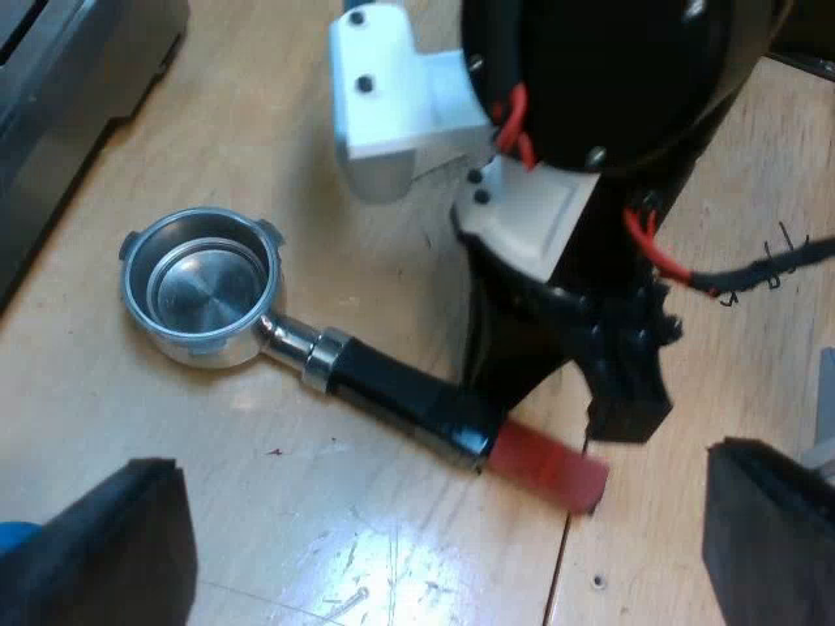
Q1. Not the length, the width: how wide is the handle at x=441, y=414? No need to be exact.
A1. 1 inch

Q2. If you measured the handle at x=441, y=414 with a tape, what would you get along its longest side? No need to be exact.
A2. 3 inches

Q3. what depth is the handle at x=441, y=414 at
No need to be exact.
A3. 12 inches

